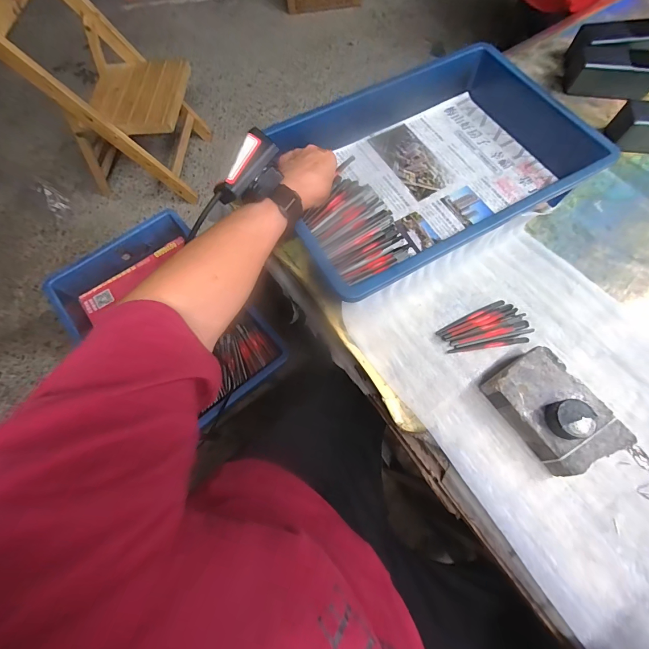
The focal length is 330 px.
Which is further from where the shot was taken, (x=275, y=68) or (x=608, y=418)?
(x=275, y=68)

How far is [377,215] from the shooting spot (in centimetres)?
44.3

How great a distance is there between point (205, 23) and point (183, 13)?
0.487 feet

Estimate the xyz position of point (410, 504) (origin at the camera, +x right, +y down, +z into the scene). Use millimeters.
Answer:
(213, 447, 826)

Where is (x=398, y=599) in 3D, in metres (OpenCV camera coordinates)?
(0.079, 0.294, 0.354)

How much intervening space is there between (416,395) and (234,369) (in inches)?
13.83

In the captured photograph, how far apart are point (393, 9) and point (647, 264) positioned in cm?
175.7

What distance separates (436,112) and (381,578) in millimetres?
683

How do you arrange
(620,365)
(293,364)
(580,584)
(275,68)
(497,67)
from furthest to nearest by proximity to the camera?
(275,68) > (293,364) > (497,67) > (620,365) > (580,584)

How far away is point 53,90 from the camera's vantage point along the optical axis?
79.8 cm

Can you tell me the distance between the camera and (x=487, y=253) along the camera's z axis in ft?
1.529

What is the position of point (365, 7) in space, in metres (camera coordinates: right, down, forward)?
(0.194, -1.491, 1.563)

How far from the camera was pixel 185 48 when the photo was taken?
1.445 meters

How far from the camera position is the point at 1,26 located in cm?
72.8

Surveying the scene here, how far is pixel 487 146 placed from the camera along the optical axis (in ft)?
1.777

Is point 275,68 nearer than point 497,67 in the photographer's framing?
No

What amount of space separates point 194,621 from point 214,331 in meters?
0.193

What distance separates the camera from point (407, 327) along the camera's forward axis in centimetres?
43.2

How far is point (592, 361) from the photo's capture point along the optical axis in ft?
1.334

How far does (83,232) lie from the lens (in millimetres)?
1141

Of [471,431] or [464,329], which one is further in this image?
[464,329]

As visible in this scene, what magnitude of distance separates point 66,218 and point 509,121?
133.1 centimetres

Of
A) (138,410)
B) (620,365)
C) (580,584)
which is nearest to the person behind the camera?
(138,410)
